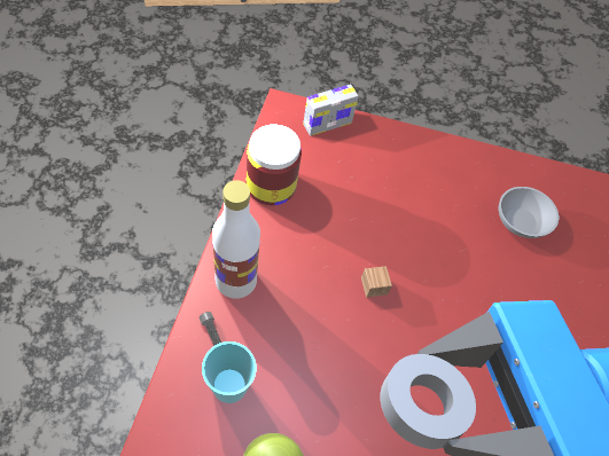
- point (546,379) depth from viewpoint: 0.46 metres
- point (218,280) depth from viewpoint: 0.82 metres
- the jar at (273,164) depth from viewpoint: 0.84 metres
